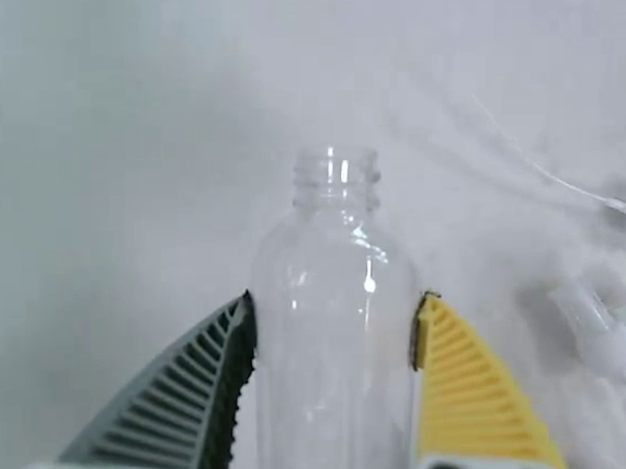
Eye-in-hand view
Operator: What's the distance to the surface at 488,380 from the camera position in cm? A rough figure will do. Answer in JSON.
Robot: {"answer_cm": 10}
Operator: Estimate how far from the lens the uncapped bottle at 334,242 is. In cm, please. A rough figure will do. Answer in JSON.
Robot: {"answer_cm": 13}
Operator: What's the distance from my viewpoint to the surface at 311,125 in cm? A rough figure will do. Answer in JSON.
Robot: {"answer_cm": 25}
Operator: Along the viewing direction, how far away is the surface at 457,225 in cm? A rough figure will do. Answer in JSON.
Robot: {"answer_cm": 24}
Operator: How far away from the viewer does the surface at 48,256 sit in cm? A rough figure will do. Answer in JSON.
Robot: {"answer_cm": 25}
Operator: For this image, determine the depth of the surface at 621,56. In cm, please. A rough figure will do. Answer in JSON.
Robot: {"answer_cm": 25}
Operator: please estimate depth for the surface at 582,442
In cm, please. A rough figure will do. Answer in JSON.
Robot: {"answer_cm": 22}
